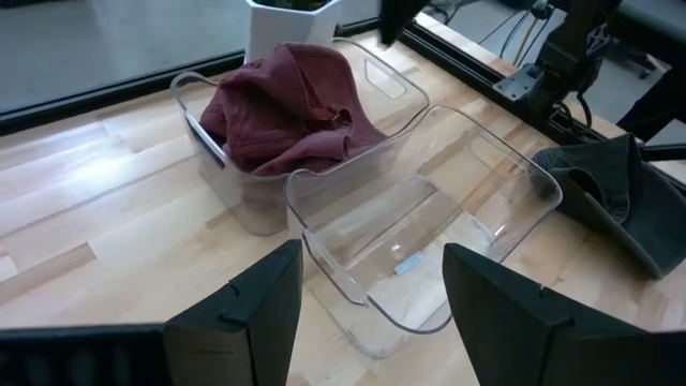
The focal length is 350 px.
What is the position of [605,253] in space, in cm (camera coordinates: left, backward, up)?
(-33.9, -45.0, -7.5)

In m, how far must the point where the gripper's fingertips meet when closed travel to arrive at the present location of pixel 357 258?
0.272

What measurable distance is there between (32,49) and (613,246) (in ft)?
8.880

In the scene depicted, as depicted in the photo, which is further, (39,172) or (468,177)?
(468,177)

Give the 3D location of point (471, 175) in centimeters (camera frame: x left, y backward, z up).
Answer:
(-17.9, -49.7, 3.0)

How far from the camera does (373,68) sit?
2.079 ft

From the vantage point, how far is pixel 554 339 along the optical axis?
60 mm

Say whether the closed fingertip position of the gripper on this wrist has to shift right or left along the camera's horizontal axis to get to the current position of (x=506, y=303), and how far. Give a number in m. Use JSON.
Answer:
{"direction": "right", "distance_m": 0.024}

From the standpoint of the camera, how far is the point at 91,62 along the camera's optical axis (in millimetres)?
1942

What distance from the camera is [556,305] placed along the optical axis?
0.221ft

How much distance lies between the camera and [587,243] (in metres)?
0.455

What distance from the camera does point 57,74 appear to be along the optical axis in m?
1.827

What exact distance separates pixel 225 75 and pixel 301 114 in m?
0.238

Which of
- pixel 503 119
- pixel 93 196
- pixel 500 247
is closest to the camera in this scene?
pixel 93 196

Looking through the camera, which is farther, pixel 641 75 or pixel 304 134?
pixel 641 75

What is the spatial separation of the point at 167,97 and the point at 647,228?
687mm

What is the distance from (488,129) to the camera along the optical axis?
581 mm

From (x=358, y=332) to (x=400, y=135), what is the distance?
0.704 ft

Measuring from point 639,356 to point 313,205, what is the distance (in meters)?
0.346

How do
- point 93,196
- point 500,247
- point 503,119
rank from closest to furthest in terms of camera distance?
point 93,196 < point 500,247 < point 503,119

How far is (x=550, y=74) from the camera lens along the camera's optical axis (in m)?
0.572

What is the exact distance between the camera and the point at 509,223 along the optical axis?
0.453 meters

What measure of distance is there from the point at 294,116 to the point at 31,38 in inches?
98.97

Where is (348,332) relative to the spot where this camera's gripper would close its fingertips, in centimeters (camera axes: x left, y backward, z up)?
(0.7, -21.7, -10.9)

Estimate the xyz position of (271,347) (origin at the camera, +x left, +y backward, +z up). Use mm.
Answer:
(16, -75, -33)

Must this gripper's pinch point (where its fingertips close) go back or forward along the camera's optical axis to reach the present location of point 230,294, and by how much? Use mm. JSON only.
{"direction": "back", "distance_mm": 39}

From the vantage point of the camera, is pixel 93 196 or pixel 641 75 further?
pixel 641 75
